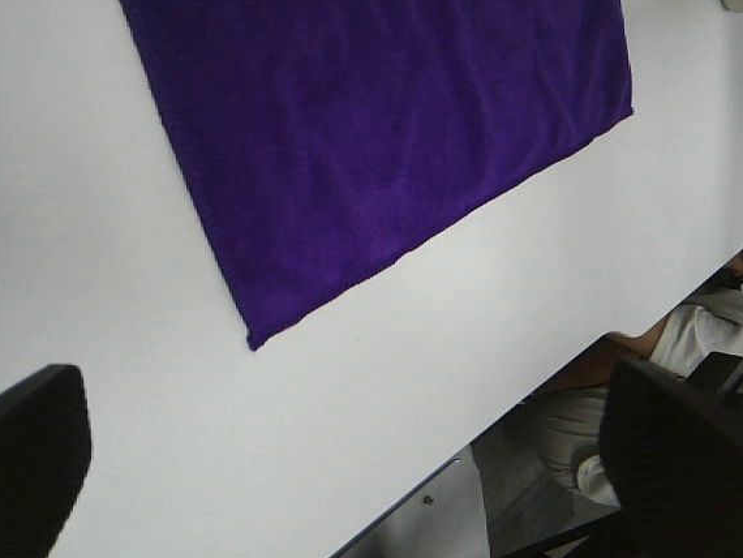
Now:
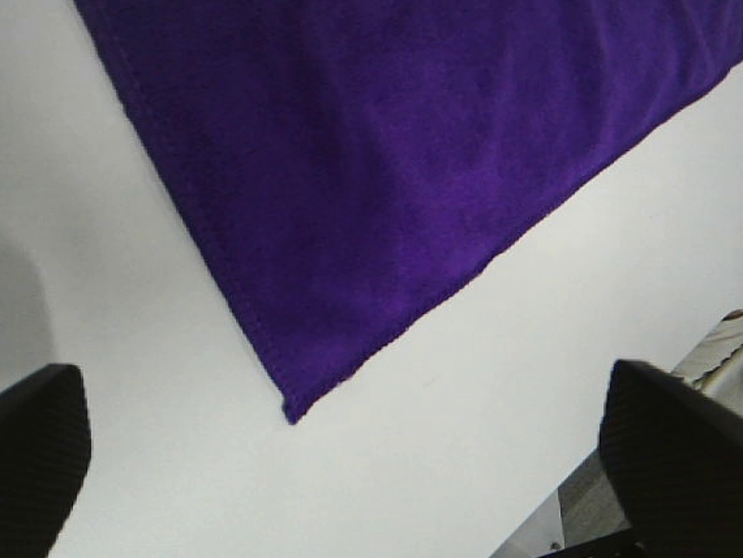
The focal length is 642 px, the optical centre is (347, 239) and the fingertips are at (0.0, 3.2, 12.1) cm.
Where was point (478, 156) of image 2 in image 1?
[392, 179]
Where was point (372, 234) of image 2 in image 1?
[315, 222]
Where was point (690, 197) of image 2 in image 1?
[564, 231]
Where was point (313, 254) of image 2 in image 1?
[273, 230]
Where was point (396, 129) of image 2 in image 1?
[334, 153]
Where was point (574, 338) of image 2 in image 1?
[470, 330]
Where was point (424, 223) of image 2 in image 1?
[352, 220]
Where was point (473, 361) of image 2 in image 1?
[389, 330]
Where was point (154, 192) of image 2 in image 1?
[174, 175]
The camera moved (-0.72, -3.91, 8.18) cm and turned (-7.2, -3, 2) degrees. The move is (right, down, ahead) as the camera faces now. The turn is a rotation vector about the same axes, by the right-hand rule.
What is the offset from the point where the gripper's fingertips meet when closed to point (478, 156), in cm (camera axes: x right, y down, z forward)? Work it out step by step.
Same point in image 1: (392, 179)
Lens distortion: small
With the camera's turn undone = (392, 179) rotated by (7.2, 3, -2) degrees = (424, 94)
Shift in y = 94 - 156 = -62 px
Pixels from centre = 94 - 239 = -145 px
Depth = (focal length × move down - pixels from centre × move ahead) / shift = (642 × (-3.91) - (-145) × 8.18) / (-62) = (-2510.22 - (-1186.1)) / (-62) = -1324.12 / (-62) = 21.4 cm
Right of the camera = (x - centre x) × depth / focal length = (478 - 347) × 21.4 / 642 = 4.4 cm
Down from the camera = (y - centre y) × depth / focal length = (156 - 239) × 21.4 / 642 = -2.8 cm
Offset = (right, down, depth) - fingertips = (4.4, -2.8, 21.4) - (0.0, 3.2, 12.1) = (4.4, -6.0, 9.3) cm
If I closed now, would that point be between the fingertips? no
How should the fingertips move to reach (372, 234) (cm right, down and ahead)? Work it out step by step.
Same point in image 1: (315, 222)
Lens distortion: small
With the camera's turn undone = (315, 222) rotated by (7.2, 3, -2) degrees = (347, 141)
Shift in y = 141 - 234 = -93 px
Pixels from centre = 141 - 239 = -98 px
Depth = (focal length × move down - pixels from centre × move ahead) / shift = (642 × (-3.91) - (-98) × 8.18) / (-93) = (-2510.22 - (-801.64)) / (-93) = -1708.58 / (-93) = 18.4 cm
Right of the camera = (x - centre x) × depth / focal length = (372 - 347) × 18.4 / 642 = 0.7 cm
Down from the camera = (y - centre y) × depth / focal length = (234 - 239) × 18.4 / 642 = -0.1 cm
Offset = (right, down, depth) - fingertips = (0.7, -0.1, 18.4) - (0.0, 3.2, 12.1) = (0.7, -3.3, 6.3) cm
If I closed now, would that point be between the fingertips? no
